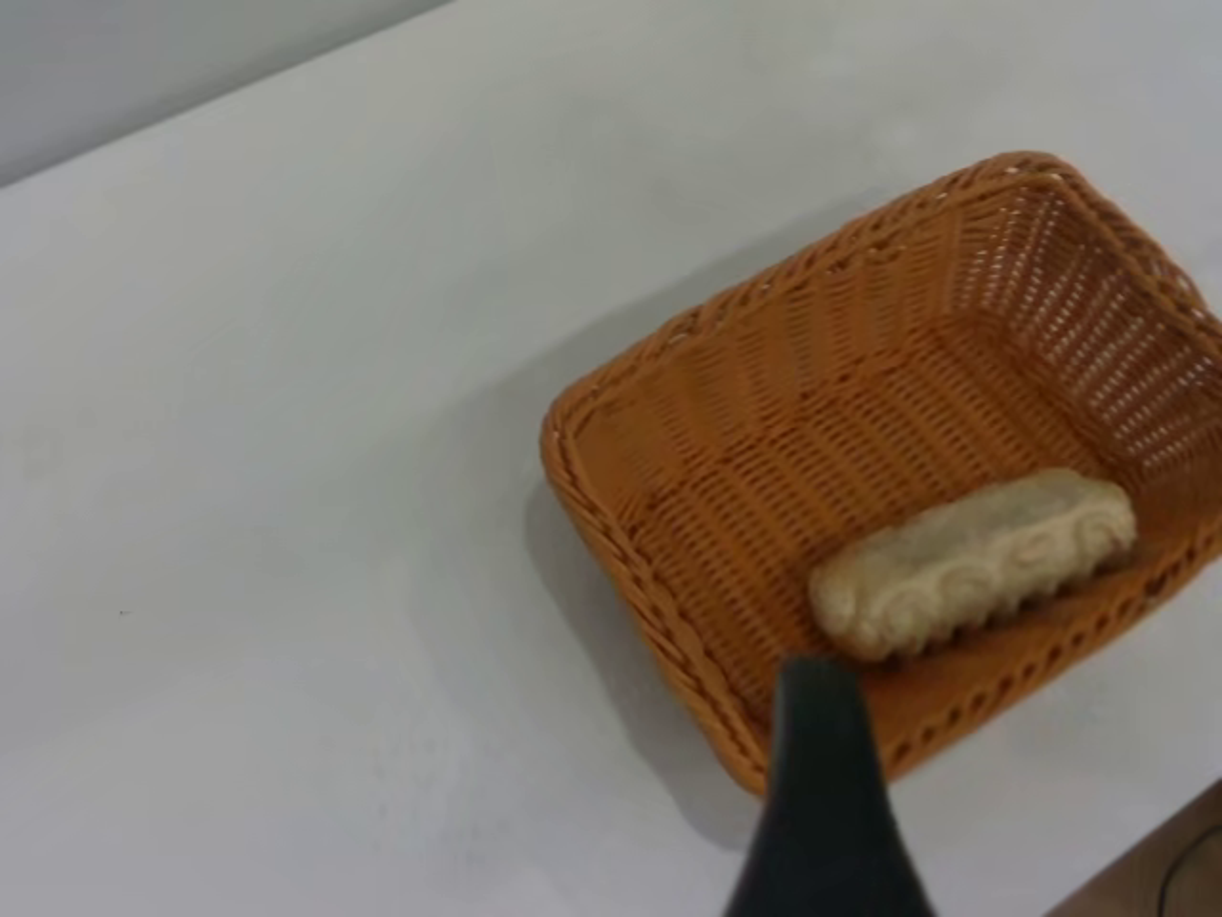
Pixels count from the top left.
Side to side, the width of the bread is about 0.06 m.
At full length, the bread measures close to 0.15 m.
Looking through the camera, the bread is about 0.49 m away.
